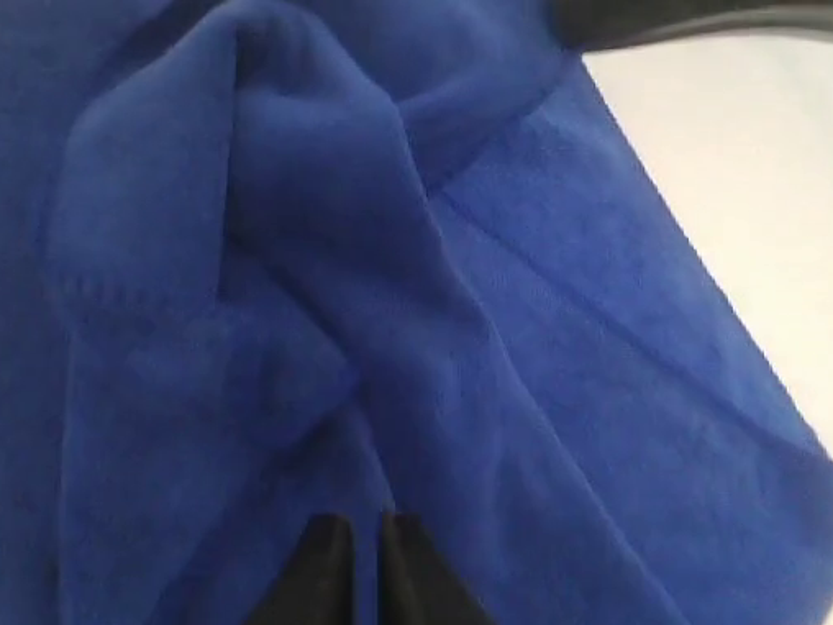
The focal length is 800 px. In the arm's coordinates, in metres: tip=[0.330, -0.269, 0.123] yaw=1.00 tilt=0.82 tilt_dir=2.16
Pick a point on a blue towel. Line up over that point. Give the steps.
Blue towel: at (346, 258)
Where the gripper would land: (217, 613)
Gap right in the image: about 0.030 m
Gap up in the image: about 0.099 m
Image right, in the arm's axes = (cos(yaw), sin(yaw)) = (cos(1.00), sin(1.00)) = (0.540, 0.841)
Image up, in the arm's axes = (-sin(yaw), cos(yaw)) = (-0.841, 0.540)
Move = gap right * image right + gap up * image up = 0.030 * (0.540, 0.841) + 0.099 * (-0.841, 0.540) = (-0.067, 0.079) m
Target = tip + move = (0.330, -0.269) + (-0.067, 0.079) = (0.263, -0.190) m
Distance to move = sqrt((-0.067)^2 + 0.079^2) = 0.104 m
Already lined up (within 0.02 m)? 0.104 >= 0.02, so no
